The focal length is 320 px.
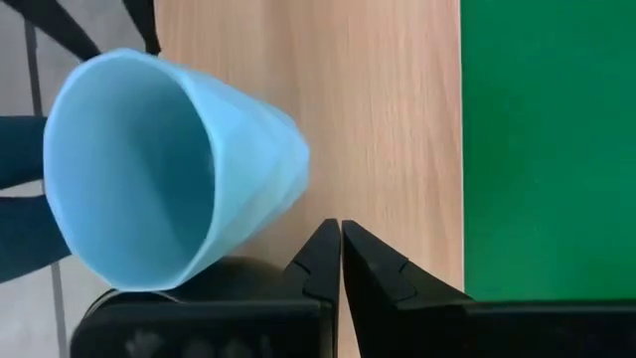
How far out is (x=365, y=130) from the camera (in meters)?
0.18

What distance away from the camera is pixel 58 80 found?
141.8 cm

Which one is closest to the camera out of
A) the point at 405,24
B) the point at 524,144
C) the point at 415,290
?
the point at 415,290

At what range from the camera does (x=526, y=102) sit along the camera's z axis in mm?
193

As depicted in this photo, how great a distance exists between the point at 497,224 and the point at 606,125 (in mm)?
80

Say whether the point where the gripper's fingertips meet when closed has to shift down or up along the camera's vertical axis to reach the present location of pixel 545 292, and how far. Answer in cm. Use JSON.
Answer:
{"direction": "down", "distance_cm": 5.1}

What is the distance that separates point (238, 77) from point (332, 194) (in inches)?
3.80

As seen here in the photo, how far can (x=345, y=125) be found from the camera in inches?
7.27

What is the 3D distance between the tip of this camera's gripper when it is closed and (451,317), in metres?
0.07

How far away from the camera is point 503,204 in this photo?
20.2cm

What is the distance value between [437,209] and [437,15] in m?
0.10

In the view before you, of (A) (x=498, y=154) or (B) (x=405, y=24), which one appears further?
(A) (x=498, y=154)

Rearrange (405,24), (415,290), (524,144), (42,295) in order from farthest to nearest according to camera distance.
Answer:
1. (42,295)
2. (524,144)
3. (405,24)
4. (415,290)

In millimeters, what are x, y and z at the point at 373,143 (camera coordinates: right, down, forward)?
(31, -20, 180)

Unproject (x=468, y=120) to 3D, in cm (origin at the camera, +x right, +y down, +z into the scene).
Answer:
(9.5, -3.8, 20.4)

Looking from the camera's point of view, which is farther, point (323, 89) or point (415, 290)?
point (323, 89)

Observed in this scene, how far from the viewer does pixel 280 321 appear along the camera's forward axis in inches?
1.35

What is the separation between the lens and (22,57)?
1.49 m

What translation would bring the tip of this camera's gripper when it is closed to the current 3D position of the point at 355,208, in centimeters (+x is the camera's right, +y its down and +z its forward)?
(1.1, -0.2, 7.7)

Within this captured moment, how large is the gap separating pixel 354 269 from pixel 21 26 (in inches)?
82.71

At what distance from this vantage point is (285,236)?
20.3 centimetres

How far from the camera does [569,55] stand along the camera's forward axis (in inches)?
7.21

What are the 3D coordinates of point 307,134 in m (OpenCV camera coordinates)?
(-0.006, -0.027, 0.193)

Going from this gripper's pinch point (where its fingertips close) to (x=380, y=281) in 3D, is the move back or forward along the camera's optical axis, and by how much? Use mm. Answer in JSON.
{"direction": "back", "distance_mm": 44}

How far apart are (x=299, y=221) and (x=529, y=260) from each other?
0.14m

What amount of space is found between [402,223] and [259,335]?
0.501 ft
